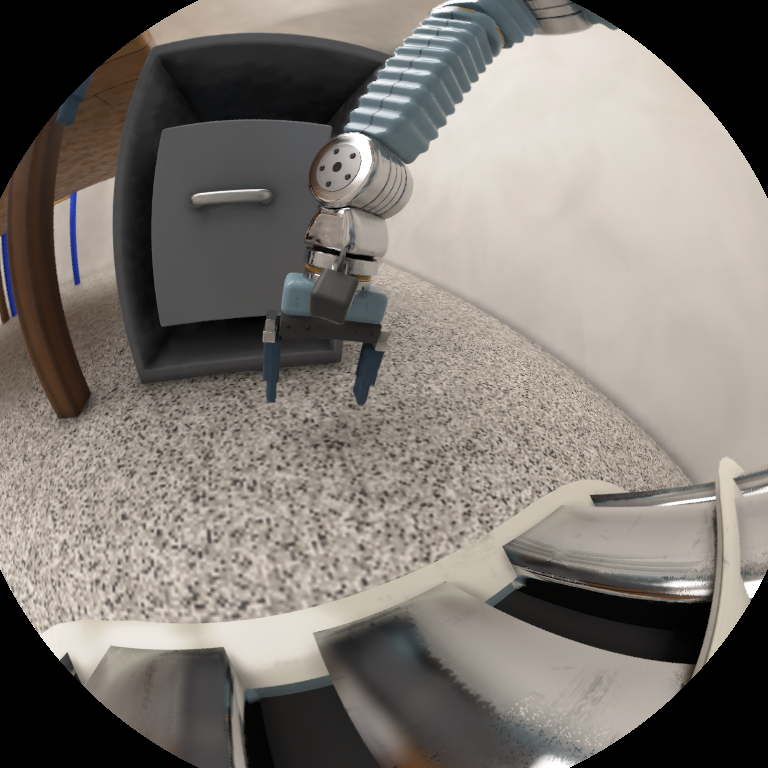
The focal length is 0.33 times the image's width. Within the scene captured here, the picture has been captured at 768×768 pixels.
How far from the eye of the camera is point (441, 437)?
369 millimetres

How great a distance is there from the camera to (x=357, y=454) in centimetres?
31.6

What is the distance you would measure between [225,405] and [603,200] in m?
1.176

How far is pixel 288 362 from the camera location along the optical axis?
0.439 m

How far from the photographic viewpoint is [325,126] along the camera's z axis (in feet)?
0.762

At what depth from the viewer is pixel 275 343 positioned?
226 millimetres

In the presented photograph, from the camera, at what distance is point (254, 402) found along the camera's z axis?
0.356 m

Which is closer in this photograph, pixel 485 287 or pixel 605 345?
pixel 605 345

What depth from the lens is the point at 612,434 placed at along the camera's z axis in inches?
17.79

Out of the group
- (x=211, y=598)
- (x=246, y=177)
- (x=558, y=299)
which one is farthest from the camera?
(x=558, y=299)

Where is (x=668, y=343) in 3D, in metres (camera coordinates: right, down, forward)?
(0.826, -0.118, 0.406)

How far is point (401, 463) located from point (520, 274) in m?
0.947

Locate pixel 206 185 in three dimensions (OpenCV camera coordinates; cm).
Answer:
(-24.5, -27.4, 21.8)

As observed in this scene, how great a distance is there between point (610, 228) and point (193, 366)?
117.3 cm

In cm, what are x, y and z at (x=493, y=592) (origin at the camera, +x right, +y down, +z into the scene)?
(3.7, 7.1, 6.1)

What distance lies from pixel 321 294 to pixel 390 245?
1910mm

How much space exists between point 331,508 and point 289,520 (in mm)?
47

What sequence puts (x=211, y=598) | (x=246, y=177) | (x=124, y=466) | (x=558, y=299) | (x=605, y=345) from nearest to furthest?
(x=211, y=598)
(x=124, y=466)
(x=246, y=177)
(x=605, y=345)
(x=558, y=299)

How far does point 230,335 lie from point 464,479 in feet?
1.620

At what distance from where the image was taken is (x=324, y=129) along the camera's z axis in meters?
0.235

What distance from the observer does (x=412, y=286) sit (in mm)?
1233

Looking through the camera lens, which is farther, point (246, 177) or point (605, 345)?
point (605, 345)

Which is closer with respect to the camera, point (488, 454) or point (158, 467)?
point (158, 467)
